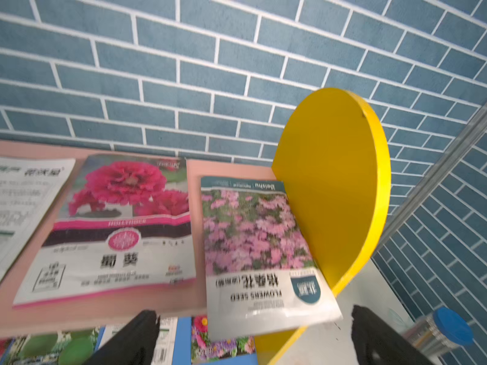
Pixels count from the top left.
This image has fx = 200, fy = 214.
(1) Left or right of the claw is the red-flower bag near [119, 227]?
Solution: From the hand's current position, the red-flower bag near [119, 227] is to the left.
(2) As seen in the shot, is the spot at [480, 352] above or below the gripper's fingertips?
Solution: The spot at [480, 352] appears below the gripper's fingertips in the shot.
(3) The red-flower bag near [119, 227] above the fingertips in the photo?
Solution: Yes.
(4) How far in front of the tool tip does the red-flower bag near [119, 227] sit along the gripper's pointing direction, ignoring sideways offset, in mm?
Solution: Only counting the approach direction, the red-flower bag near [119, 227] is forward of the fingertip plane by 93 millimeters.
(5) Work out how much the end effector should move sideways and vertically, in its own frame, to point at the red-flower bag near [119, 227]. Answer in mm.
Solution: The alignment correction needed for the red-flower bag near [119, 227] in the gripper's own frame is 123 millimeters to the left and 21 millimeters down.
